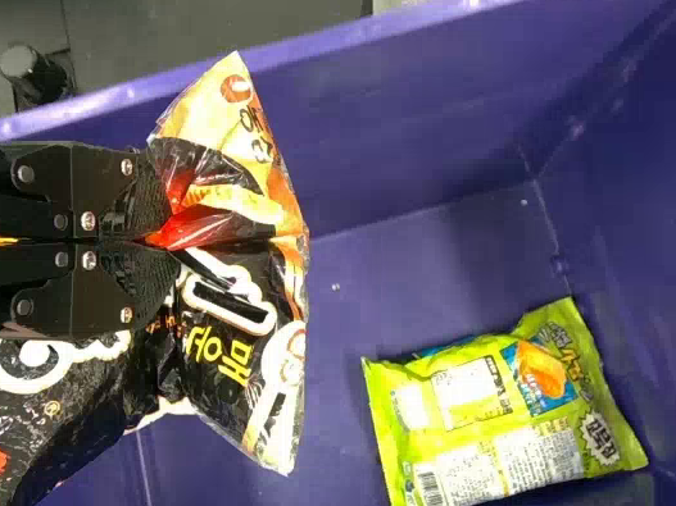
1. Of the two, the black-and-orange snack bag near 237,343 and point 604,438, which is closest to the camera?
black-and-orange snack bag near 237,343
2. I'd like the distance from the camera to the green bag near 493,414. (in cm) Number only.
31.6
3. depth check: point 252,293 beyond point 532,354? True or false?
false
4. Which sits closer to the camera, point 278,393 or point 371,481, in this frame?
point 278,393
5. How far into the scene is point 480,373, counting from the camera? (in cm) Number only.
32.2
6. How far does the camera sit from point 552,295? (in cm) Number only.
35.3
